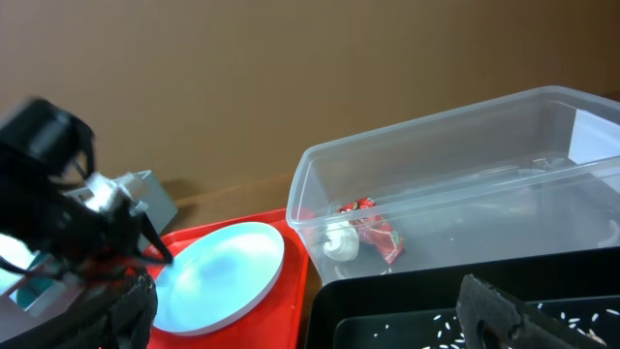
Question: Which is the more distant of pixel [466, 252] and pixel [216, 188]?
Answer: pixel [216, 188]

Question: Estimate how far from the lens pixel [494, 313] is. Use inches.
Answer: 3.0 inches

Question: For this image, is the camera closer to pixel [204, 317] or not, when compared with pixel [503, 171]?
Answer: yes

Question: Which is nearer to us in this shot, pixel [223, 146] or pixel [334, 267]?
Answer: pixel [334, 267]

